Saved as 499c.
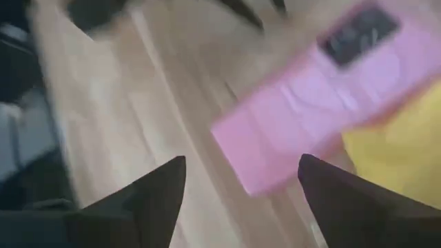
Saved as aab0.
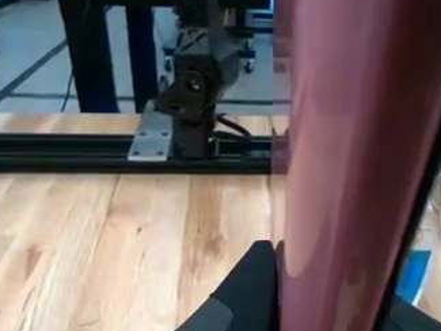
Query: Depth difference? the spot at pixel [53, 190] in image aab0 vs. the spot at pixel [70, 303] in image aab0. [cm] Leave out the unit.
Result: 14.9
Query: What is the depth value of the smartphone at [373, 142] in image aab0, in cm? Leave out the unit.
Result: 4.4
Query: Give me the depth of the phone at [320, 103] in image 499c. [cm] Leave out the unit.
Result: 15.6
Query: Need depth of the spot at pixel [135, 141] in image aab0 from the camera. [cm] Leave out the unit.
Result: 60.4
